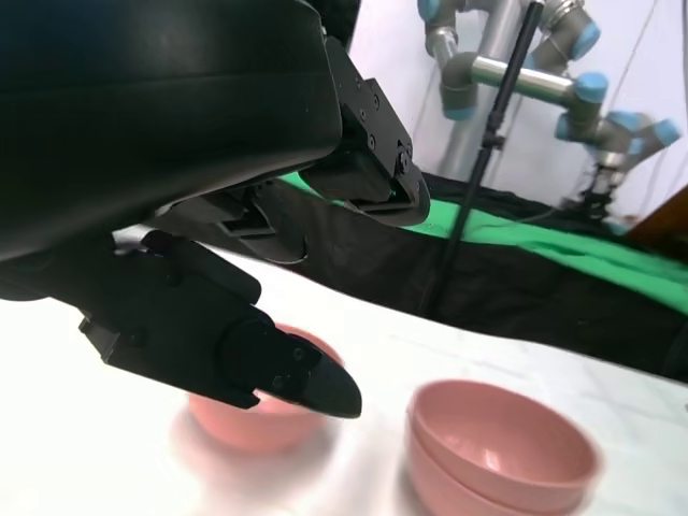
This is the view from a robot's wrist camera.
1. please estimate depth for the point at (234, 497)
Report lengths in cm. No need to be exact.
25 centimeters, roughly.
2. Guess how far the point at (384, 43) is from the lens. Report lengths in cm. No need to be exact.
182 centimeters, roughly.
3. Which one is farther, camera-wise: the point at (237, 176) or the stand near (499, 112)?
The stand near (499, 112), I'd say.
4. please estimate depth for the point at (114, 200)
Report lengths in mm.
It's 62 millimeters away.
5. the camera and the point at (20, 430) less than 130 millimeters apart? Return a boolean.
false
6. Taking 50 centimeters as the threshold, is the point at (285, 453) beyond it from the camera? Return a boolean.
false
